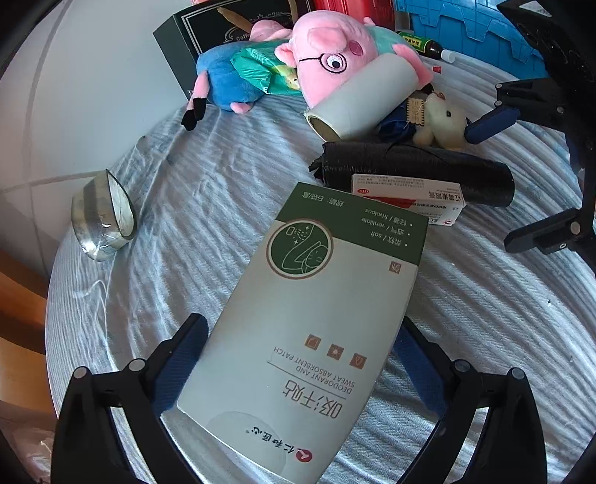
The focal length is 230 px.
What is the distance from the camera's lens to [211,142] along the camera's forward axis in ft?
0.767

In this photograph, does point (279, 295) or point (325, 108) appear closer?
point (279, 295)

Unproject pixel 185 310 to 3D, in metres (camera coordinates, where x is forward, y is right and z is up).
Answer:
(0.141, -0.078, -0.047)

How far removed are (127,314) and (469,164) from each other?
0.289m

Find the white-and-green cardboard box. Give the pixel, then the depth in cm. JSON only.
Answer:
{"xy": [298, 328], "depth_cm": 8.8}

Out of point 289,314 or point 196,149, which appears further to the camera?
point 196,149

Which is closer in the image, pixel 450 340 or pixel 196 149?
pixel 450 340

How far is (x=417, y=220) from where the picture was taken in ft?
0.334

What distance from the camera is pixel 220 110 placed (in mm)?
273

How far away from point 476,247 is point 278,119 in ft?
0.745

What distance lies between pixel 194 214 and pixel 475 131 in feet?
0.822

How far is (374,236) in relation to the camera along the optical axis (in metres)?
0.102

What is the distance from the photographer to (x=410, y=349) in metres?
0.085

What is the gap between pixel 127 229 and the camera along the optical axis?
0.614ft

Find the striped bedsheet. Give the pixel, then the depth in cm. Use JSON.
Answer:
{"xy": [186, 208], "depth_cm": 19.1}

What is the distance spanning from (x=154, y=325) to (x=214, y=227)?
3.53 inches

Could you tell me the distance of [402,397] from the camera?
91mm

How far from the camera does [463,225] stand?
13.0 centimetres

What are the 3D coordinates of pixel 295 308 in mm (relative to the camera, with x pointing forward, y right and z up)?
(93, -1, -28)
